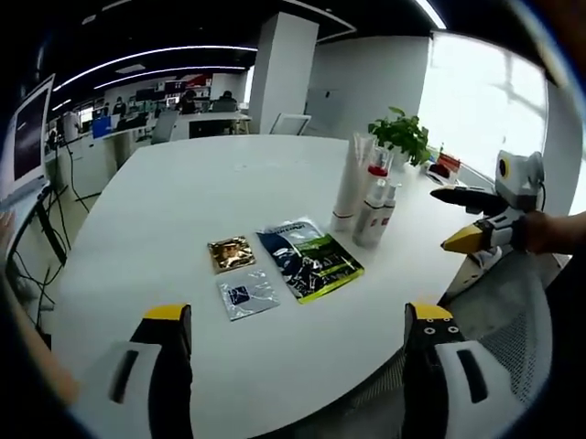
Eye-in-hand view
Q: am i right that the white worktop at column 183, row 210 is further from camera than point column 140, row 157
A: No.
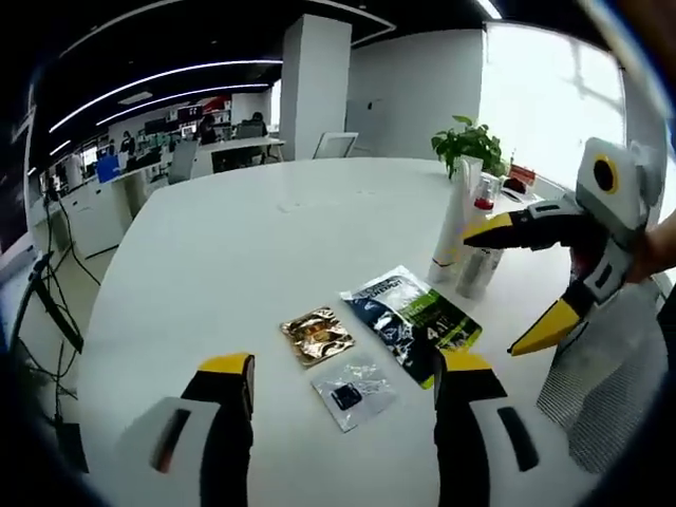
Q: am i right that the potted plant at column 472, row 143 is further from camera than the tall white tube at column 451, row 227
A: Yes.
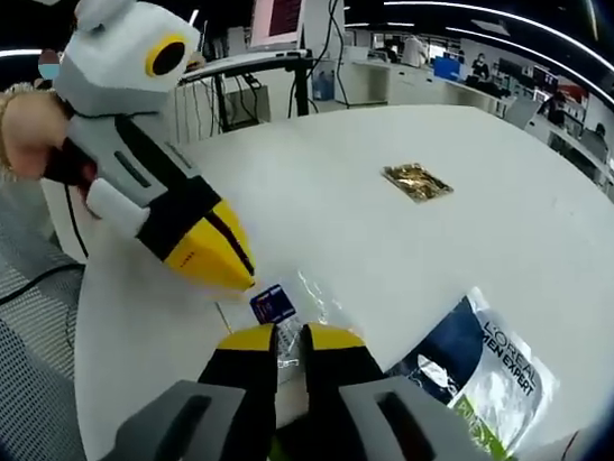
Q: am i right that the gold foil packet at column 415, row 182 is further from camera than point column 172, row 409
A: Yes.
